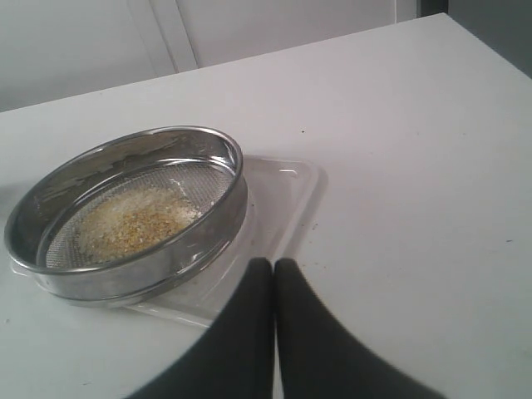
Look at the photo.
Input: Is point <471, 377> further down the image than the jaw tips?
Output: yes
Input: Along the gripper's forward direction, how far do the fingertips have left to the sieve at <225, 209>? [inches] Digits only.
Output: 8
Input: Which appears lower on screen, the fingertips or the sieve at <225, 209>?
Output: the fingertips
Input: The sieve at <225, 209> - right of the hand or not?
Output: no
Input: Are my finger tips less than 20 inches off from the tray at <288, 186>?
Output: yes
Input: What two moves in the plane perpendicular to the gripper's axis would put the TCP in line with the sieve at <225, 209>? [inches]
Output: left: 1; down: 3
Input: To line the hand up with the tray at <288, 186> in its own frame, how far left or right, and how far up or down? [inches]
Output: right: 1; down: 3
